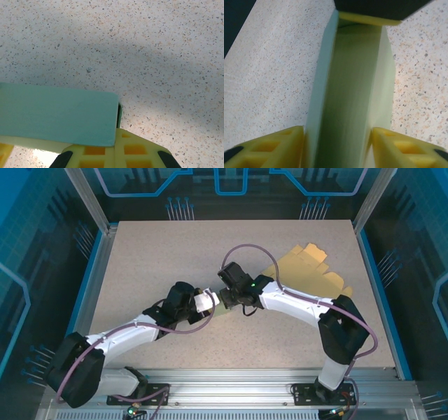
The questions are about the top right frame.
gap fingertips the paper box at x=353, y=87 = 0.04 meters.
